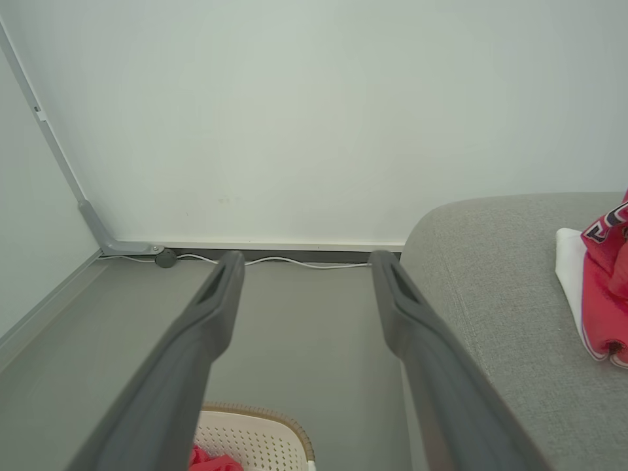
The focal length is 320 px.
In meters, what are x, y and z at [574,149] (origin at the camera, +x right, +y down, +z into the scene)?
(0.518, -0.172, 0.650)

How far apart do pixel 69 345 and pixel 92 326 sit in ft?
0.210

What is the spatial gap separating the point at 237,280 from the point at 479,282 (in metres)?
0.312

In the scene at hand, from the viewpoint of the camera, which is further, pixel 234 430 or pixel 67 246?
pixel 67 246

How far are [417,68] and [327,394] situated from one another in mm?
633

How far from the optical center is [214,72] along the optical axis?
0.663 meters

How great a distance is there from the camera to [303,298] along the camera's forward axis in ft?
2.618

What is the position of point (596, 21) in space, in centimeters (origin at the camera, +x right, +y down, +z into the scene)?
(47.3, -35.7, 52.9)

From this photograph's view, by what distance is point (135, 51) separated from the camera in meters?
0.654

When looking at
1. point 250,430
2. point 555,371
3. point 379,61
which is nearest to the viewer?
point 555,371

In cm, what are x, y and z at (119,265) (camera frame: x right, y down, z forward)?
(-61.6, 9.5, 97.8)

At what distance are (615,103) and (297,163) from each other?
24.43 inches

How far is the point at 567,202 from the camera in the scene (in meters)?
0.430

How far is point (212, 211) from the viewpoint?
0.872 metres

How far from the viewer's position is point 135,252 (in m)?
0.925

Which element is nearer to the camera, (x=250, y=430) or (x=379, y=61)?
(x=250, y=430)

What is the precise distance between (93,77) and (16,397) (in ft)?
2.377

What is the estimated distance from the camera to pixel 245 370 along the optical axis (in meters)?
0.641

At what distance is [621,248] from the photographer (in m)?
0.251

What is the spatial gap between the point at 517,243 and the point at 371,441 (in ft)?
1.247

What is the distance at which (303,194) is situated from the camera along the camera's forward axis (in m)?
0.799

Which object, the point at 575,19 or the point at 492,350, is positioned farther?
the point at 575,19

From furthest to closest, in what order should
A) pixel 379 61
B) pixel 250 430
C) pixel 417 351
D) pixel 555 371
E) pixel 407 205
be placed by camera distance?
1. pixel 407 205
2. pixel 379 61
3. pixel 250 430
4. pixel 555 371
5. pixel 417 351
